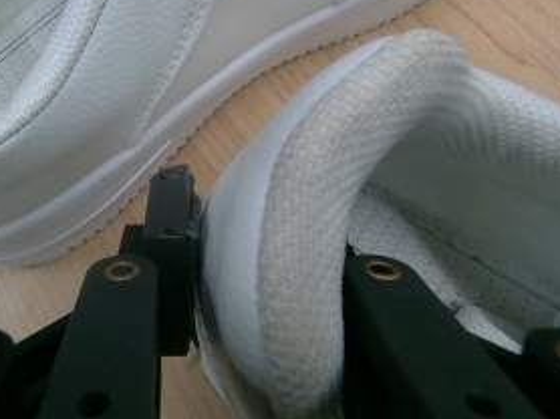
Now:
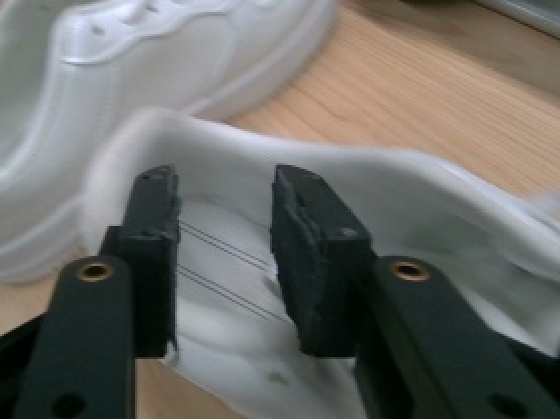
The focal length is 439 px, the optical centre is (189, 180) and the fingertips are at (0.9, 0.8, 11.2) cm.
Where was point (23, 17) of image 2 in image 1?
out of view
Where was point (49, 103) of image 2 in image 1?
out of view
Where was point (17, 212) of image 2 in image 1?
[24, 181]
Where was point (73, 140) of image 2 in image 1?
[130, 69]
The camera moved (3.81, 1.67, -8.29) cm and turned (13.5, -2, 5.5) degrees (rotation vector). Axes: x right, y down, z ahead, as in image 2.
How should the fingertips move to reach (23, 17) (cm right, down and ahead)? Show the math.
Same point in image 1: out of view, so can't triangulate
Depth by eye: about 20.1 cm
Right of the camera = (x - centre x) * depth / focal length = (23 - 189) * 20.1 / 439 = -7.6 cm
Down from the camera = (y - centre y) * depth / focal length = (17 - 180) * 20.1 / 439 = -7.5 cm
From the fingertips = (right, down, depth) - fingertips = (-7.6, -7.5, 20.1) - (0.9, 0.8, 11.2) = (-8.5, -8.3, 8.9) cm
Is that point where the fingertips would close? no
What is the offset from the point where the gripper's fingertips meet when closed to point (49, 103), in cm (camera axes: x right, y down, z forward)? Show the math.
Same point in image 1: out of view, so can't triangulate
Depth by eye: about 17.7 cm
Right of the camera = (x - centre x) * depth / focal length = (49 - 189) * 17.7 / 439 = -5.6 cm
Down from the camera = (y - centre y) * depth / focal length = (103 - 180) * 17.7 / 439 = -3.1 cm
From the fingertips = (right, down, depth) - fingertips = (-5.6, -3.1, 17.7) - (0.9, 0.8, 11.2) = (-6.5, -3.9, 6.5) cm
Is that point where the fingertips would close? no
